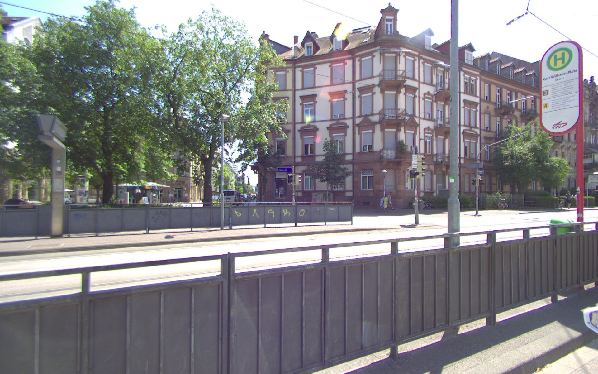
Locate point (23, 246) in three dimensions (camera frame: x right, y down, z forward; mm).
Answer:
(-6698, 1333, 7399)

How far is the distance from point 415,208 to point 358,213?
23.4ft

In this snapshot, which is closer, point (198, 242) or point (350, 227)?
point (198, 242)

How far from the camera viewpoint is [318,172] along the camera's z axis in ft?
92.9

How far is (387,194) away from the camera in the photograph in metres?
29.3

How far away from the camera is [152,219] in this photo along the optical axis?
1041cm

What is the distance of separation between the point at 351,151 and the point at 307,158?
4.99 m

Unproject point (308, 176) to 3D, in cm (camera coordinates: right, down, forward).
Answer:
(79, -134, 3407)

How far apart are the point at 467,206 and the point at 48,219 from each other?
102ft

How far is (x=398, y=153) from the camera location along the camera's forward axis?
29377 millimetres

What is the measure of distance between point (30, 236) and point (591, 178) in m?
60.7

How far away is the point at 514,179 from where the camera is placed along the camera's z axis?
3376cm

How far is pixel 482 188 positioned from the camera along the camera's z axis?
37673 mm

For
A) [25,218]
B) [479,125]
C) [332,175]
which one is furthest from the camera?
[479,125]

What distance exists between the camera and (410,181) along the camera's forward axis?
31.4 m

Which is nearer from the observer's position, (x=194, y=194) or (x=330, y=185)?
(x=330, y=185)

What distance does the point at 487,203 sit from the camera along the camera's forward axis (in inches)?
1207

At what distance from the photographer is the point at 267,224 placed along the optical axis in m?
12.4

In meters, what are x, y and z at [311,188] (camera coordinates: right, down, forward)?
(1.16, -0.08, 33.55)

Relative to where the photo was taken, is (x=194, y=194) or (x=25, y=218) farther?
(x=194, y=194)

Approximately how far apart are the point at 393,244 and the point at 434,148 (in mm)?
27800

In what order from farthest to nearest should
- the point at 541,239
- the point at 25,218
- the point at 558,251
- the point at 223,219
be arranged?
the point at 223,219, the point at 25,218, the point at 558,251, the point at 541,239

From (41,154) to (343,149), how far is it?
2450 centimetres
